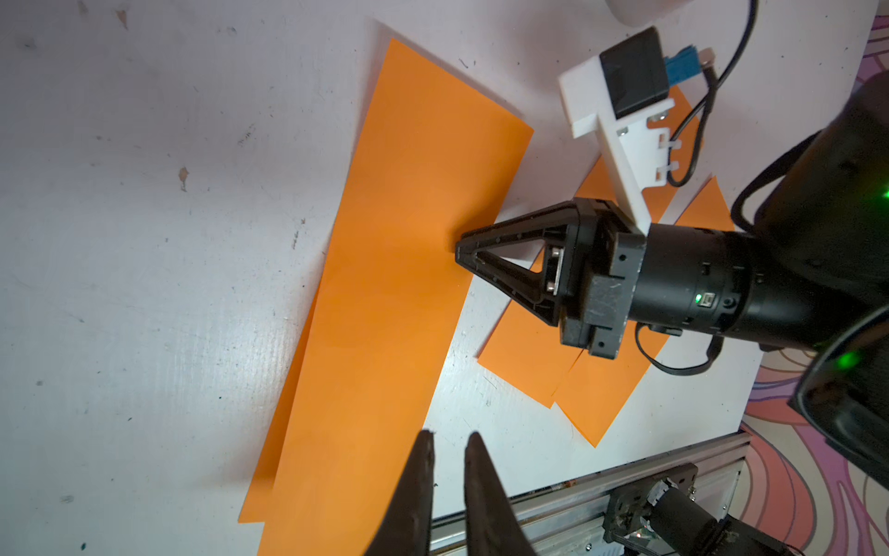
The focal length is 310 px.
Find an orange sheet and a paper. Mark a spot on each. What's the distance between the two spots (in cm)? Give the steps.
Orange sheet: at (442, 145), depth ≈ 20.5 cm
Paper: at (526, 356), depth ≈ 27.6 cm
Gap across the image ≈ 16.5 cm
Depth gap = 27.6 - 20.5 = 7.1 cm
Distance = √(gap across the image² + depth gap²) = √(16.5² + 7.1²) = 18.0 cm
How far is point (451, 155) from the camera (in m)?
0.209
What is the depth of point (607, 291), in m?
0.152
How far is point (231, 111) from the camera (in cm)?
15.4
